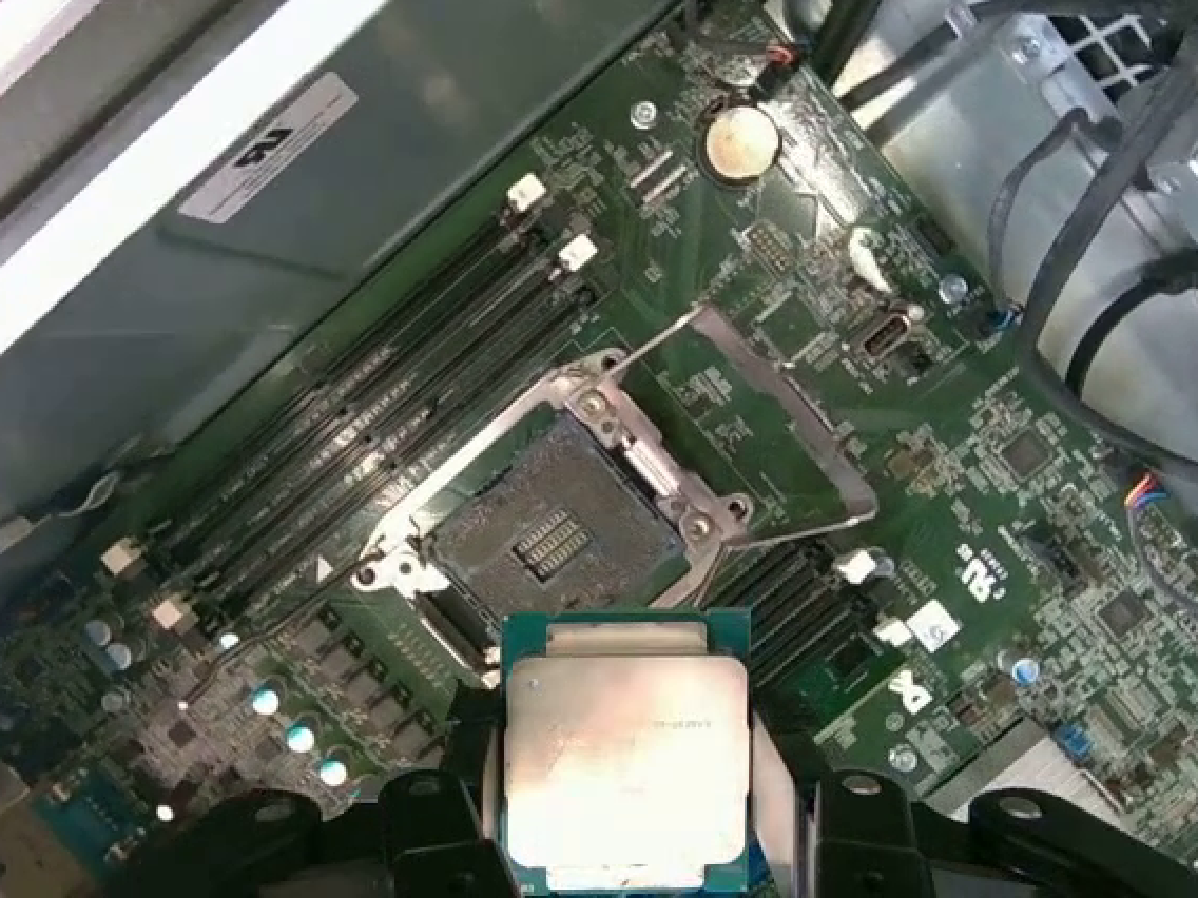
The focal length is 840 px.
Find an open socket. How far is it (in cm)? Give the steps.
Position in the image: (549, 540)
Edge pixels: (403, 595), (804, 398)
Span in pixels = √((804 - 403)² + (595 - 398)²) = 447 px
Physical span ≈ 12.9 cm
Distance from the camera = focal length × physical span / span in pixels = 840 × 12.9 / 447 = 24.2 cm
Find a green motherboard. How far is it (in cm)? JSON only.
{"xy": [1002, 456], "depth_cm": 24.5}
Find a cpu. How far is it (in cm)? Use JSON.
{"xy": [623, 762], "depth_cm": 14.8}
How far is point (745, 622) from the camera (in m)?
0.156
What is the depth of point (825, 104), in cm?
23.5
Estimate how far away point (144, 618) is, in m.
0.246
